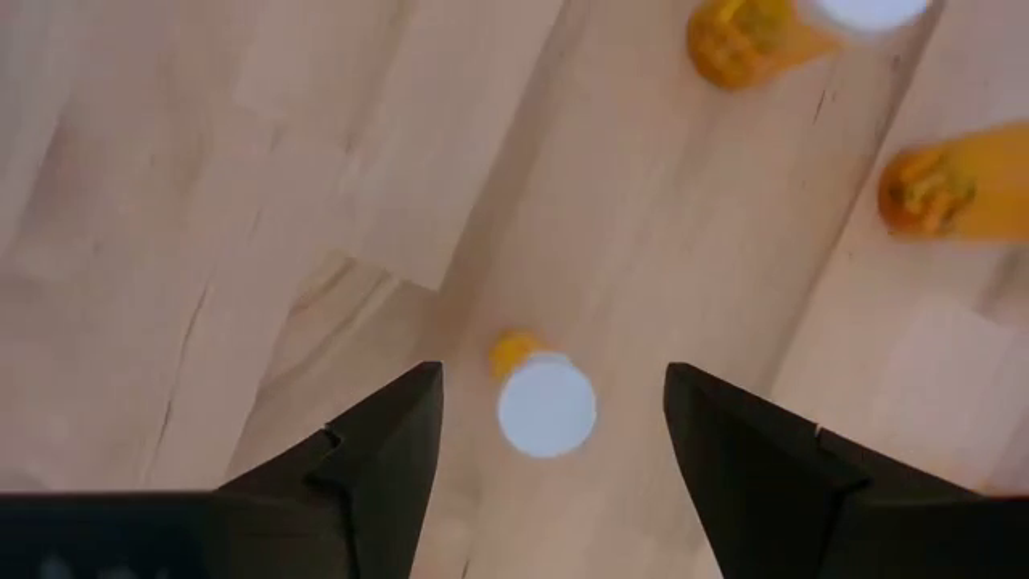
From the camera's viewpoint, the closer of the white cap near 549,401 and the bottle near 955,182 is the white cap.
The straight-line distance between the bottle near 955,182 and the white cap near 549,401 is 0.168 m.
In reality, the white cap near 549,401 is 0.026 m wide.
